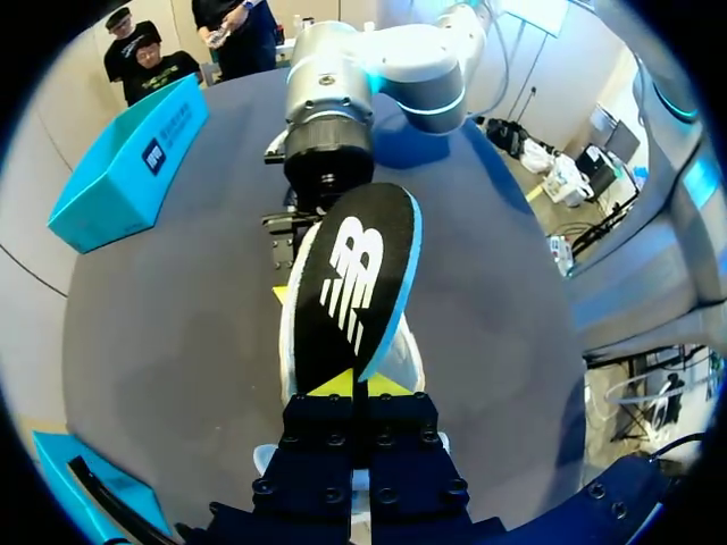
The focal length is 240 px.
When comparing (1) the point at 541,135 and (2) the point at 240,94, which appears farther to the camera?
(1) the point at 541,135

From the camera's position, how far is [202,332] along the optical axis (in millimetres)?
227

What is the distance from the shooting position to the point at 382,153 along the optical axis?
1.150 feet

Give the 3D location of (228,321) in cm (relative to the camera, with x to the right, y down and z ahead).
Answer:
(-14.7, 4.9, 23.5)

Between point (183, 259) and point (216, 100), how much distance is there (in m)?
0.557

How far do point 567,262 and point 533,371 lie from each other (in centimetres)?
86.3

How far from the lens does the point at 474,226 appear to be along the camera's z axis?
0.303 meters

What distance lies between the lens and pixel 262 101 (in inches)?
16.93

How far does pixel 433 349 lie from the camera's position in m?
0.237

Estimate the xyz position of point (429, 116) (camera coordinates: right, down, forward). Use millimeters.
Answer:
(89, -211, 253)

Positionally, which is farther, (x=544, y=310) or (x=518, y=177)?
(x=518, y=177)

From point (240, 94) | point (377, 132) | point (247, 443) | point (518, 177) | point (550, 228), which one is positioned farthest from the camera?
point (518, 177)

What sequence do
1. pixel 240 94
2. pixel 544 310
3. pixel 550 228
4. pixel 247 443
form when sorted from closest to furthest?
pixel 247 443, pixel 544 310, pixel 240 94, pixel 550 228

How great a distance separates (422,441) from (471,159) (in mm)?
444

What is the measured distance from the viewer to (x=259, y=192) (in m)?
0.307

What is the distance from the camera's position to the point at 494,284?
27.0cm

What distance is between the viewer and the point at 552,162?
1.413 m

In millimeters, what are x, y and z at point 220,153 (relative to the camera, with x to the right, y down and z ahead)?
(-261, -230, 346)

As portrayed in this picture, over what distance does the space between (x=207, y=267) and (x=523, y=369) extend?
411 millimetres

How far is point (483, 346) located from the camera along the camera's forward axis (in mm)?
239

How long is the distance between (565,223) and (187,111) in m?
2.305

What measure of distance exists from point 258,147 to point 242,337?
0.325m

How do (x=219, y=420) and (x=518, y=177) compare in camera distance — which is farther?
(x=518, y=177)
